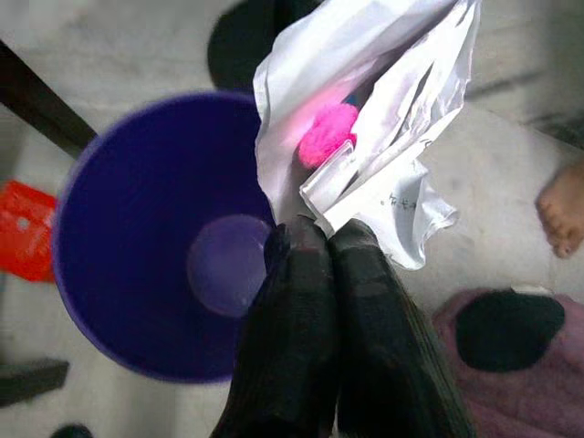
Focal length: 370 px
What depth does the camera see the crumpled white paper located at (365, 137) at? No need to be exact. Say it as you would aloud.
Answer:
Eleven centimetres
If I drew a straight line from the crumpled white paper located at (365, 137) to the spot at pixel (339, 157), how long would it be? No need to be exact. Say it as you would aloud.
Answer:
One centimetre
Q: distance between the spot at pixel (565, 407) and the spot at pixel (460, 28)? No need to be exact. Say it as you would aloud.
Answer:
Thirty-three centimetres
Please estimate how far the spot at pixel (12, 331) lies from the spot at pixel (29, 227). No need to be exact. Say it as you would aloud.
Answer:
Twenty centimetres
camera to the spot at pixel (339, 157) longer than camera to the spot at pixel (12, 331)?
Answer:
No
